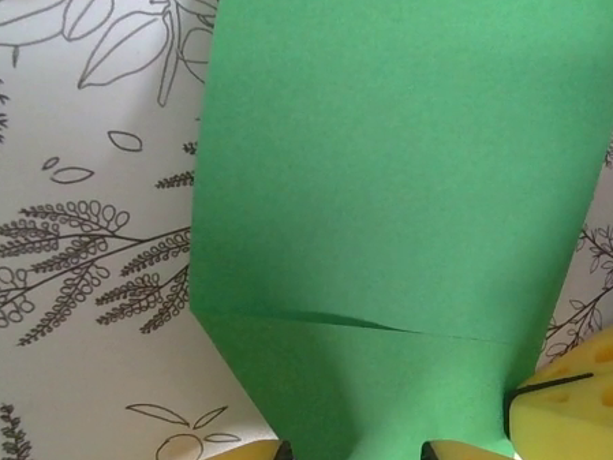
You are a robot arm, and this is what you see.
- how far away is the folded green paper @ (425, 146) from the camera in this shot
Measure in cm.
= 11.1
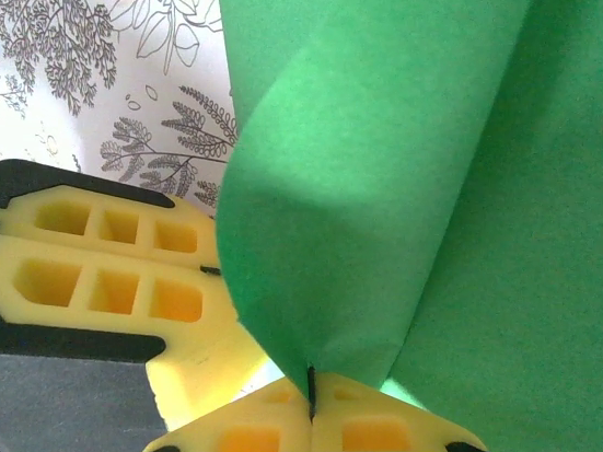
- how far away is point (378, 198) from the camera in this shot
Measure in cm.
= 7.2
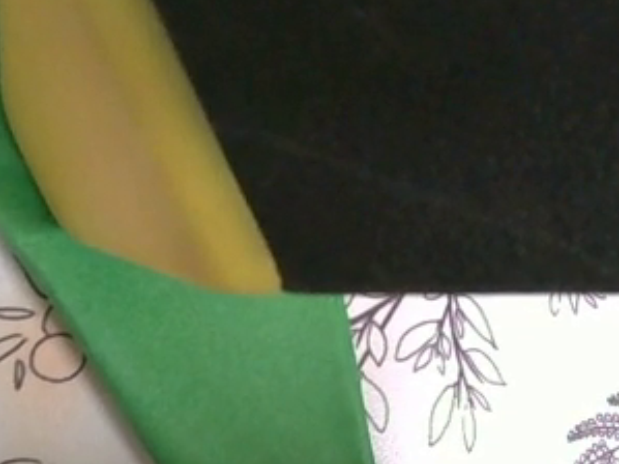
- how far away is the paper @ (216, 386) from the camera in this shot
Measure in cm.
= 8.8
